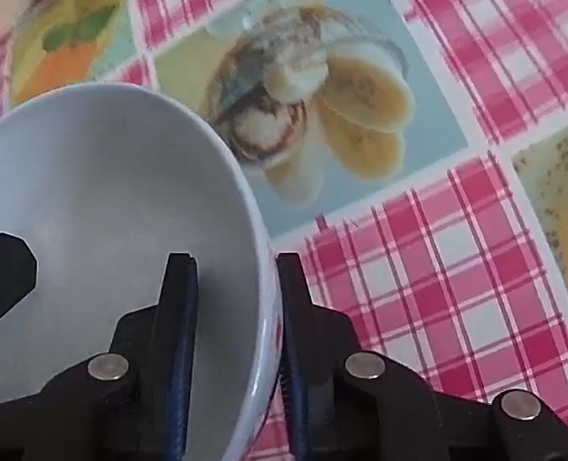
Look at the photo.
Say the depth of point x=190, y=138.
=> 11.7 cm.
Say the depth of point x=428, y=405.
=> 7.2 cm.
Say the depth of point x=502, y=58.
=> 15.8 cm.
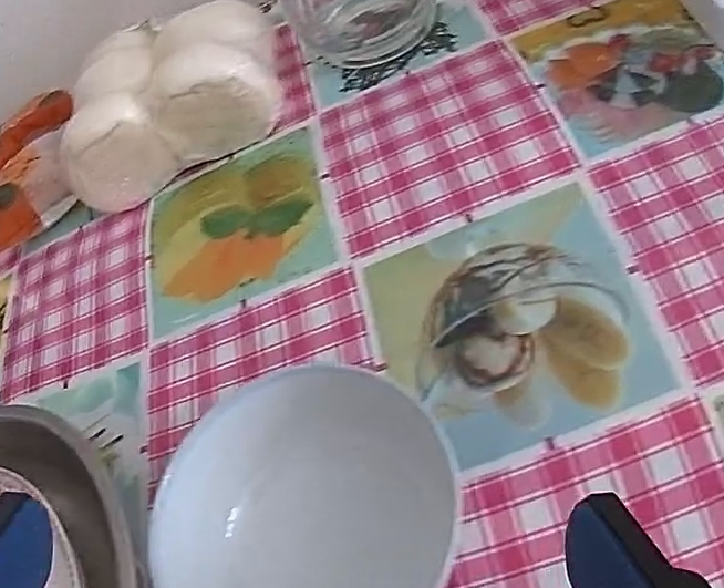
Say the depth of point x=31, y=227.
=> 44.7 cm.
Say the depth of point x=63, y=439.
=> 27.1 cm.
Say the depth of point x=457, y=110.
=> 36.2 cm.
